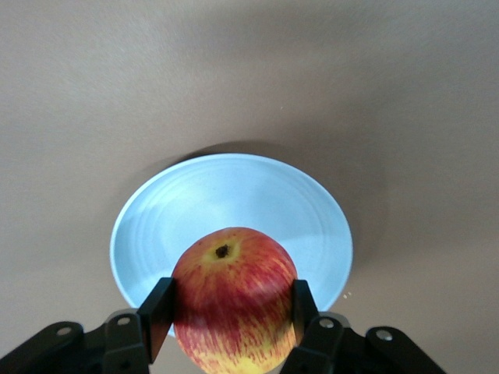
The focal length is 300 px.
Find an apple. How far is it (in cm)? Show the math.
Position in the image: (235, 276)
Edge pixels: (175, 300), (291, 300)
Span in the image = 291 − 175 = 116 px
Physical span ≈ 5.4 cm
Distance from the camera = focal length × physical span / span in the image = 300 × 5.4 / 116 = 14.0 cm
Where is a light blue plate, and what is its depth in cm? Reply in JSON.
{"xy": [203, 195], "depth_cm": 23.6}
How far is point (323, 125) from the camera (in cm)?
22.2
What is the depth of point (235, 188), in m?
0.23
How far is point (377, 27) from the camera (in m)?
0.20
